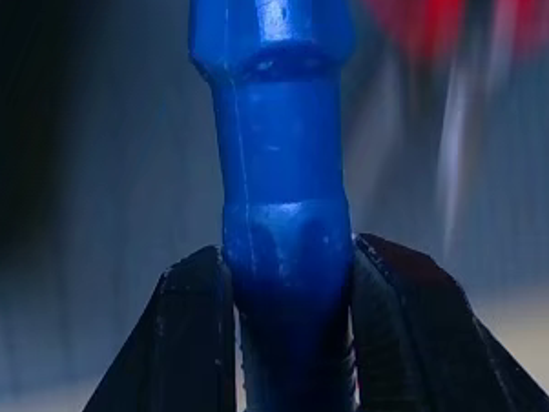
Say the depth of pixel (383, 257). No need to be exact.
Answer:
91 mm
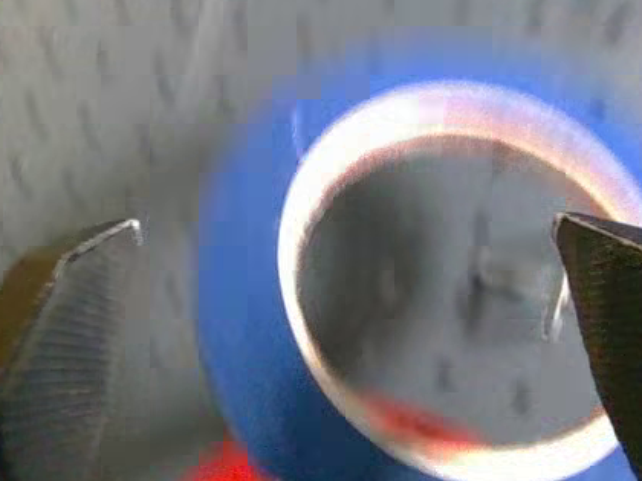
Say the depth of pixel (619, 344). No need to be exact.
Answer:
87 mm
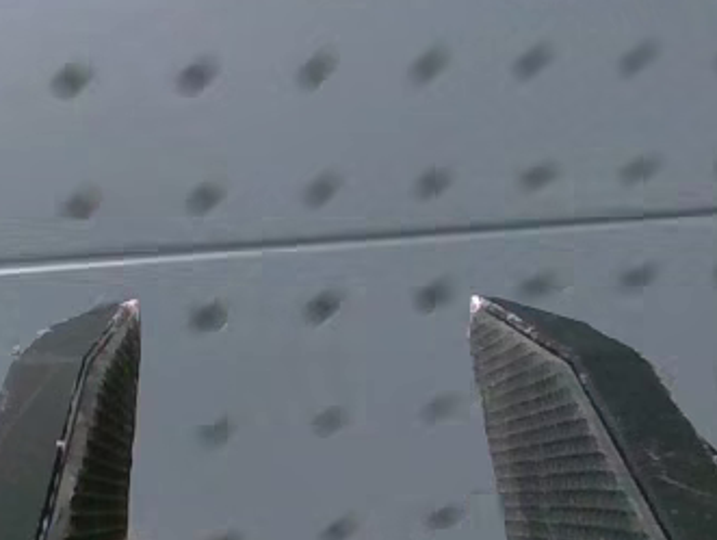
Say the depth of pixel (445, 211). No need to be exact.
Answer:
184 mm
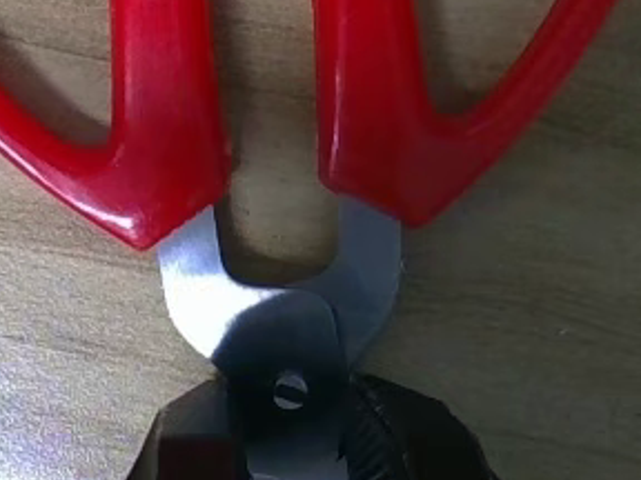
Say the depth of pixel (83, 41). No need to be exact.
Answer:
96 mm
